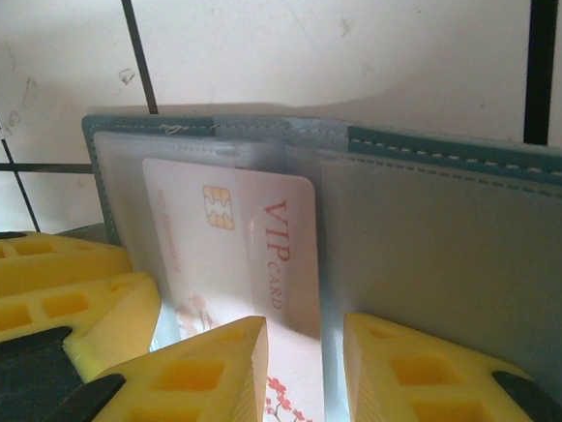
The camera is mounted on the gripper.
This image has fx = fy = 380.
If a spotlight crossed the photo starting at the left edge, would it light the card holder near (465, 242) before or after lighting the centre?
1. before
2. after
2
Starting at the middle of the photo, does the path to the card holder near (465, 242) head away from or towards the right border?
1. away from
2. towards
2
